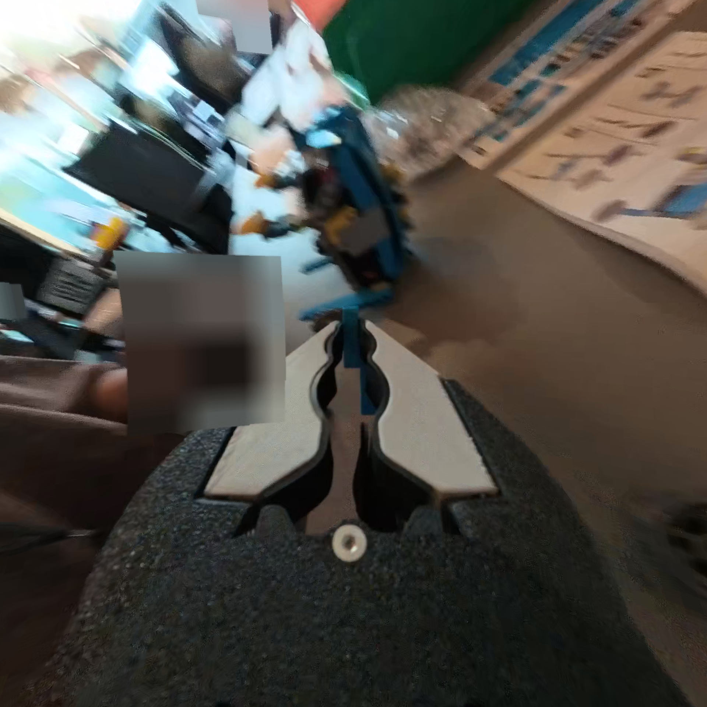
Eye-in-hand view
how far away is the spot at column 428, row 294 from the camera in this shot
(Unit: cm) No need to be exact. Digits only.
23
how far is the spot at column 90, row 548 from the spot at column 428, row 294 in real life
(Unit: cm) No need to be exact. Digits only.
38
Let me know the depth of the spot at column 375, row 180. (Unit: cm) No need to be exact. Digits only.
19
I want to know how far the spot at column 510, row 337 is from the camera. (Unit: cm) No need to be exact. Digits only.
18
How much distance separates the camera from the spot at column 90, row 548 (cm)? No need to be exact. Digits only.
28
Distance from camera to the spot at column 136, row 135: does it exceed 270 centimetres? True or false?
False.
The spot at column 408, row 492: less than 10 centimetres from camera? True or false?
True.
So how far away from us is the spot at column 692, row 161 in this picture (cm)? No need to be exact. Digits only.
15
